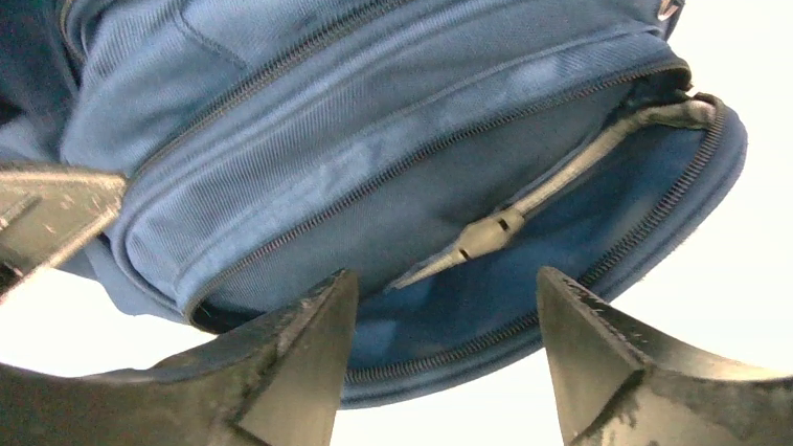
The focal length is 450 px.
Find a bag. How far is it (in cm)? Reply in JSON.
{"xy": [429, 127], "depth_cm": 14.8}
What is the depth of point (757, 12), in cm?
41.0
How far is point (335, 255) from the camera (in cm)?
18.8
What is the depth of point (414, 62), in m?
0.137
